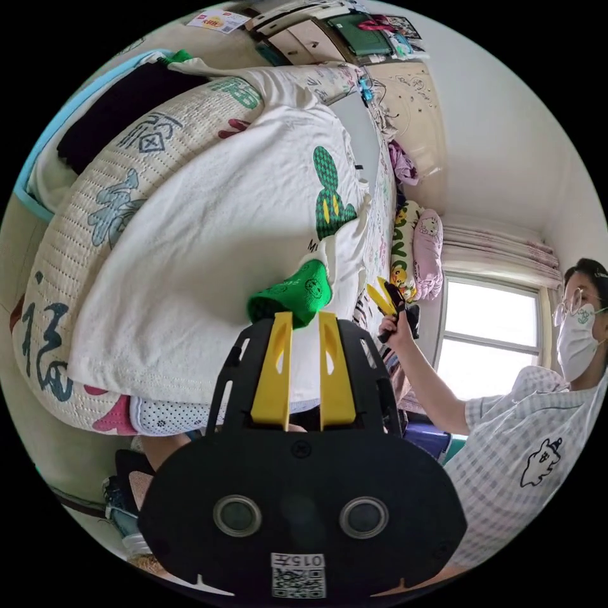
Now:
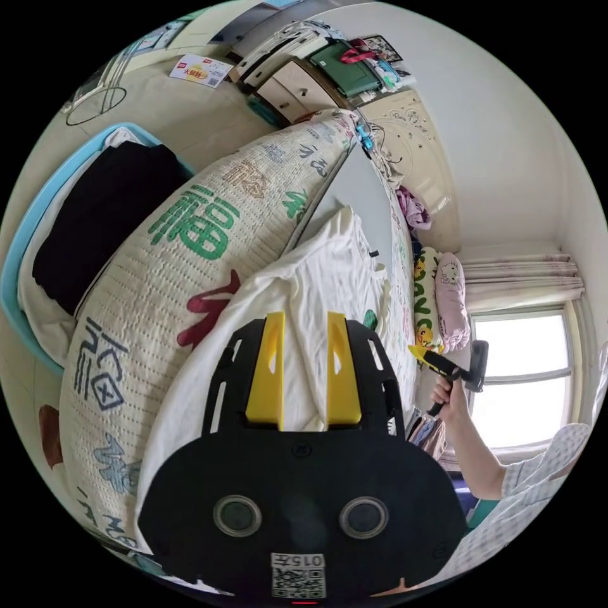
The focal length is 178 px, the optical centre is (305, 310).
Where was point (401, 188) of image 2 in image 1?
[393, 142]
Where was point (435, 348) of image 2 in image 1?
[408, 290]
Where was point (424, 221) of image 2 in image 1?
[411, 177]
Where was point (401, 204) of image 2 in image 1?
[392, 156]
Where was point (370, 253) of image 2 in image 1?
[355, 165]
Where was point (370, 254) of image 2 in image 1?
[356, 166]
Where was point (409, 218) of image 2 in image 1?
[397, 171]
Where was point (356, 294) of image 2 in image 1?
[341, 183]
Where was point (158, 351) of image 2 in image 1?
[202, 134]
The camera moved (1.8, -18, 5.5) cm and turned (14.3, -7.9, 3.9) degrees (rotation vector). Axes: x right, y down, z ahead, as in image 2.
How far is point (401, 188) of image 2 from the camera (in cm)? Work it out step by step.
In image 1: (393, 142)
Lens distortion: too large to triangulate
Depth by eye ≈ 114.6 cm
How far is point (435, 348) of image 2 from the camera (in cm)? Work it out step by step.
In image 1: (408, 290)
Lens distortion: too large to triangulate
Depth by eye ≈ 101.7 cm
